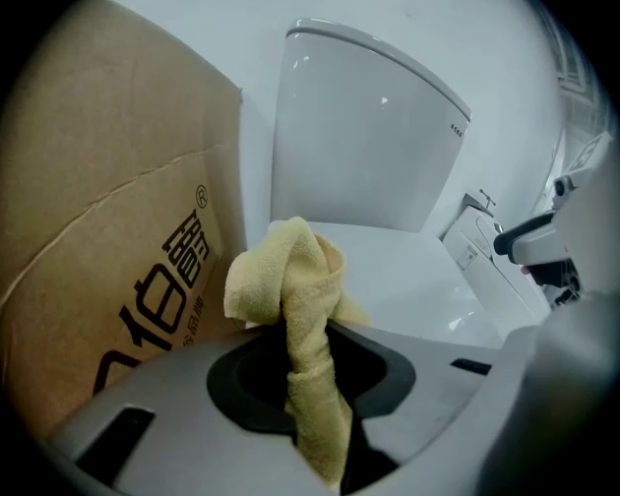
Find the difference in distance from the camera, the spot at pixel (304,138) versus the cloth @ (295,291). approximately 0.091 meters
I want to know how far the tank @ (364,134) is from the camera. approximately 0.178 meters
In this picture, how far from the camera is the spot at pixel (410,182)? approximately 0.234 meters
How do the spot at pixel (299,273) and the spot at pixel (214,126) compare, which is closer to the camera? the spot at pixel (299,273)
